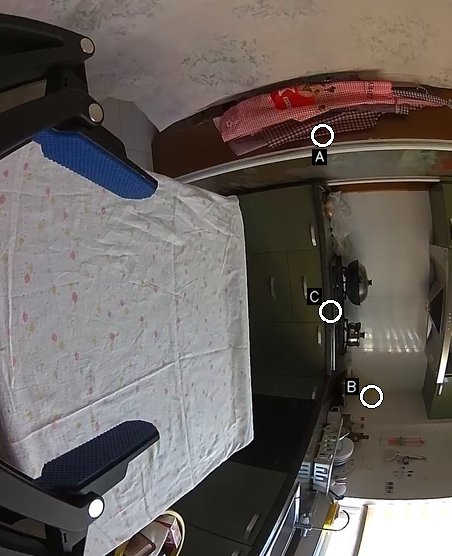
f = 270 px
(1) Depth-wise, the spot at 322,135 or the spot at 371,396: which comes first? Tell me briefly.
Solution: The closer one is the spot at 322,135.
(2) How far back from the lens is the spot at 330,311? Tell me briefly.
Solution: It's roughly 163.1 centimeters from the lens.
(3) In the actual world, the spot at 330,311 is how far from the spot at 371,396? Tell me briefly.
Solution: Somewhere around 104.9 centimeters.
